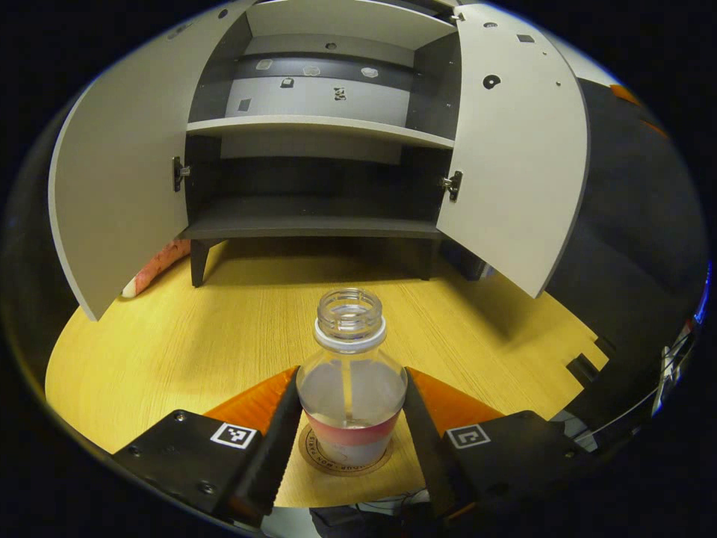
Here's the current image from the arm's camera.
For this image, determine the depth of point <438, 128>. In centimetres, please. Reply in plain English. Answer: Seen from the camera, point <438, 128> lies at a depth of 39.0 centimetres.
For this image, determine the depth of the open cabinet seen at <316, 179>. In centimetres, please. Reply in plain English. Answer: Seen from the camera, the open cabinet seen at <316, 179> lies at a depth of 52.1 centimetres.
For this image, determine the depth of the table seen at <189, 336>. In centimetres, please. Reply in plain English. Answer: Seen from the camera, the table seen at <189, 336> lies at a depth of 24.8 centimetres.
For this image, determine the depth of point <353, 167>. In centimetres, please. Reply in plain English. Answer: Seen from the camera, point <353, 167> lies at a depth of 52.4 centimetres.
